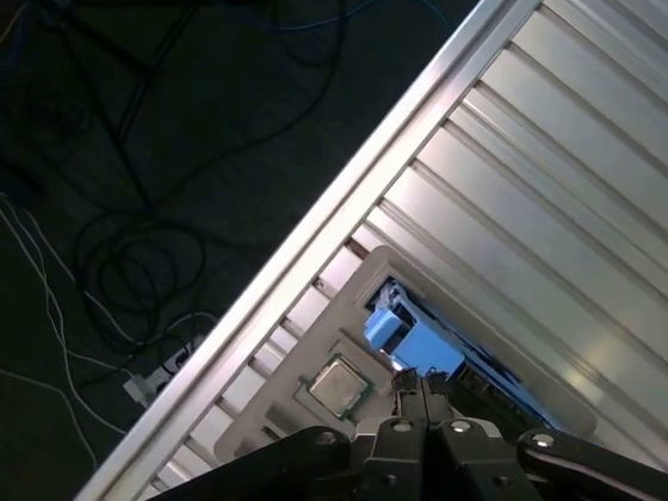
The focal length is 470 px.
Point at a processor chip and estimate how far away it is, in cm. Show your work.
Location: (338, 387)
Edge pixels: (321, 371), (355, 403)
Span in pixels = √((355 − 321)² + (403 − 371)²) = 47 px
Actual span ≈ 3.4 cm
Distance from the camera = focal length × actual span ÷ span in pixels = 470 × 3.4 ÷ 47 = 34.0 cm
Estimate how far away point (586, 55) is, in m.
0.366
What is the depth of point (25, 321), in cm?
117.9
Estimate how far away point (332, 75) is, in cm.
116.6
